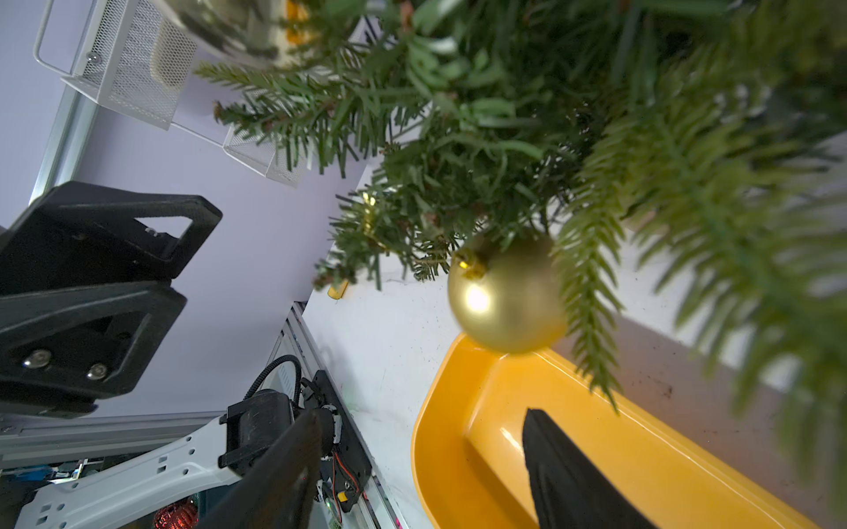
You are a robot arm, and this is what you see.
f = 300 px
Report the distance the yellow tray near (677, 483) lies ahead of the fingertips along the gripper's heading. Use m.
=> Estimated 0.051 metres.
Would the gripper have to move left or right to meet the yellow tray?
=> Right, as far as I can tell.
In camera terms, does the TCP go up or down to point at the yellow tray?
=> Head down to aim at the yellow tray.
